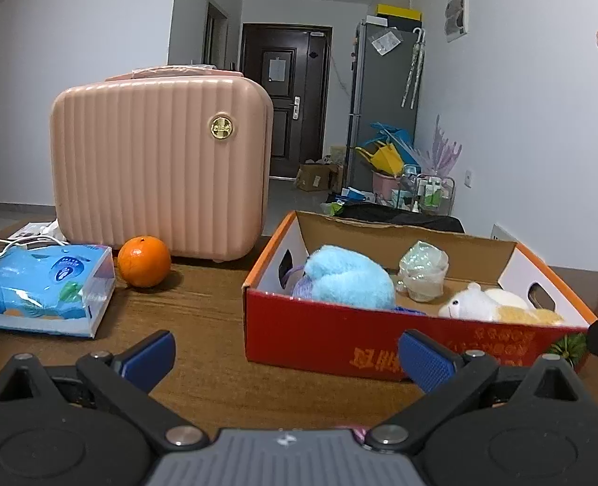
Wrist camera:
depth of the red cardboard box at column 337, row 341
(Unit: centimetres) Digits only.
25.8
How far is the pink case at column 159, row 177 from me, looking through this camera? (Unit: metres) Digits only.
0.394
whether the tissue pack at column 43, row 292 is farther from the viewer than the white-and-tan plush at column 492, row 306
No.
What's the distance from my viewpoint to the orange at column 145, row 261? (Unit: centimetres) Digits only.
35.6
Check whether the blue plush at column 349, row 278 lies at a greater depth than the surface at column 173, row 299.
No.
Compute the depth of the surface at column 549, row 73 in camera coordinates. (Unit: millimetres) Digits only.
927
